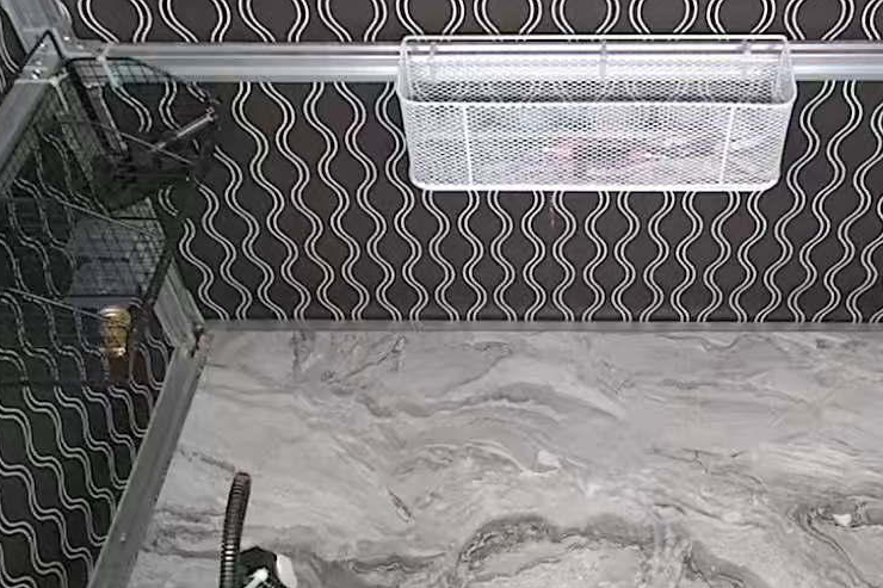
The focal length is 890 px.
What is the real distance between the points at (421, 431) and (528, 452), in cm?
13.9
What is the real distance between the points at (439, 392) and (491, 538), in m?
0.231
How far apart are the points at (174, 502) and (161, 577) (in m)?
0.096
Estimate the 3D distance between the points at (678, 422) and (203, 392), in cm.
61.4
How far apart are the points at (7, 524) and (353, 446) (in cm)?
37.0
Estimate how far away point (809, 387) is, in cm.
116.2
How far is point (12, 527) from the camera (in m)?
0.882
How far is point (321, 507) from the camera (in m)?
1.048
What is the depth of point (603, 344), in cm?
120.2
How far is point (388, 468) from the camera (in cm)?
107.5
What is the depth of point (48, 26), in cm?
89.3
